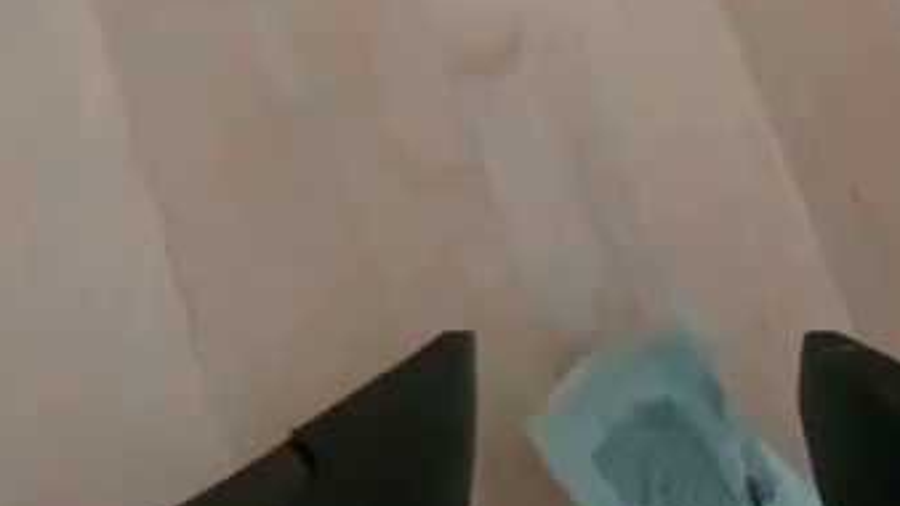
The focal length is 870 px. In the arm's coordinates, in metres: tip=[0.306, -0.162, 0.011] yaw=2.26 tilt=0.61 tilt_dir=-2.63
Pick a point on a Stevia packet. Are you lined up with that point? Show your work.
Stevia packet: at (688, 504)
Going straight down, the gripper lands at: (607, 375)
Gap right in the image ~ 0.012 m
Gap up in the image ~ -0.019 m
Image right, in the arm's axes = (cos(yaw), sin(yaw)) = (cos(2.26), sin(2.26)) = (-0.636, 0.772)
Image up, in the arm's axes = (-sin(yaw), cos(yaw)) = (-0.772, -0.636)
Move = gap right * image right + gap up * image up = 0.012 * (-0.636, 0.772) + (-0.019) * (-0.772, -0.636) = (0.007, 0.021) m
New position = tip + move = (0.306, -0.162) + (0.007, 0.021) = (0.313, -0.141) m
Length of the move = sqrt(0.007**2 + 0.021**2) = 0.022 m
Lined up (within 0.02 m)? 0.022 >= 0.02, so no
